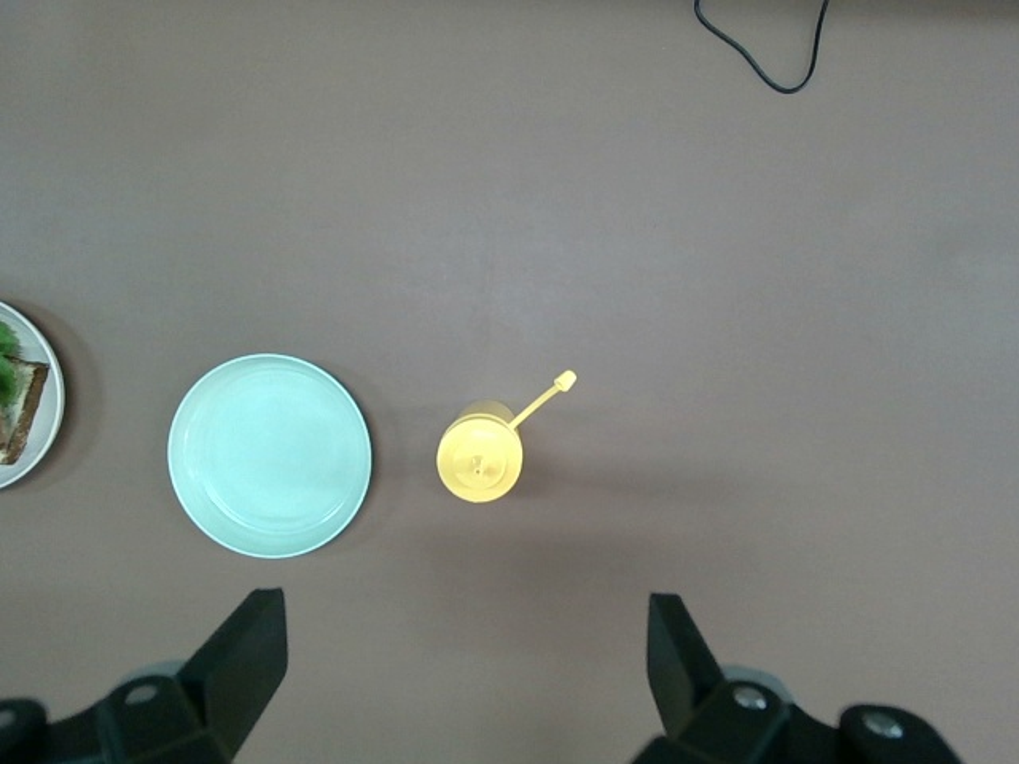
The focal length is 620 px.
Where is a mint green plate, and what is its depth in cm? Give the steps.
Position in the image: (271, 446)
Edges: (167, 456), (370, 456)
Apparent size = 370 − 167 = 203 px
Physical size ≈ 19.6 cm
Distance from the camera = focal length × physical size / apparent size = 620 × 19.6 / 203 = 59.9 cm
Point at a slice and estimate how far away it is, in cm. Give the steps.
Position in the image: (16, 417)
Edges: (16, 461), (28, 361)
Apparent size = √((28 − 16)² + (461 − 361)²) = 101 px
Physical size ≈ 10.1 cm
Distance from the camera = focal length × physical size / apparent size = 620 × 10.1 / 101 = 62.0 cm
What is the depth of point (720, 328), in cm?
59.9
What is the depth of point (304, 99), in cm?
59.6
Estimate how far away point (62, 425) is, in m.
0.619
